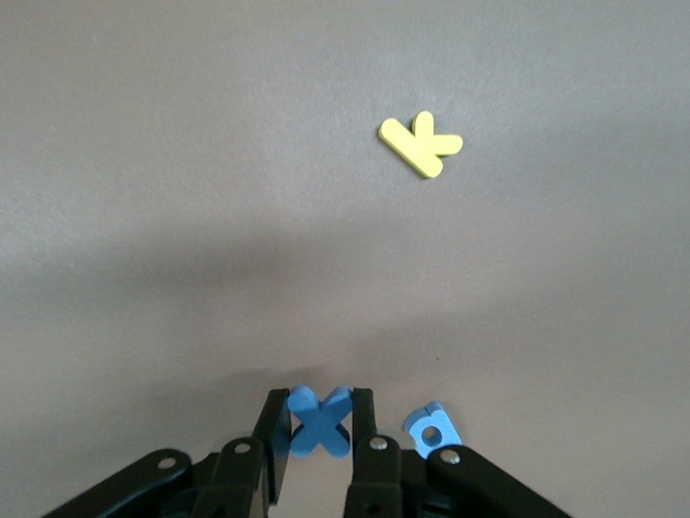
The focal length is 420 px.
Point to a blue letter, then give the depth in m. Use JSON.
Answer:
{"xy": [320, 420], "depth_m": 0.151}

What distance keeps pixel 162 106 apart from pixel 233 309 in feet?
0.307

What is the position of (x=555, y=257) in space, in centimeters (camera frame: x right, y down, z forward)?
(10.2, -0.2, 20.2)

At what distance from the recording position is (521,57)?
18.7cm

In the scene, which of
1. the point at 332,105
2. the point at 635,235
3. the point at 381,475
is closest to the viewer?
the point at 381,475

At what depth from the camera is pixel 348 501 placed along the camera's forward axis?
0.286 feet

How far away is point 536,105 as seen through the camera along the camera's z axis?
191mm

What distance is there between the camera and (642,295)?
0.209 m

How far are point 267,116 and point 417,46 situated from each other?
0.073 meters

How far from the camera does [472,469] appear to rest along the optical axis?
10.3cm

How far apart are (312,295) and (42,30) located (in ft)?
0.512

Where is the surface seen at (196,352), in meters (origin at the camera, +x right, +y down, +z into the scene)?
(-0.070, 0.043, 0.195)

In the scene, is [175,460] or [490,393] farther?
[490,393]

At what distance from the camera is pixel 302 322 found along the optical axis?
7.74 inches

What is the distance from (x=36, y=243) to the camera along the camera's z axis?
181 millimetres

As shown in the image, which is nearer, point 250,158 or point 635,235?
point 250,158

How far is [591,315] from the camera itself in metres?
0.209

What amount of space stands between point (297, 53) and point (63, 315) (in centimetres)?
15.6
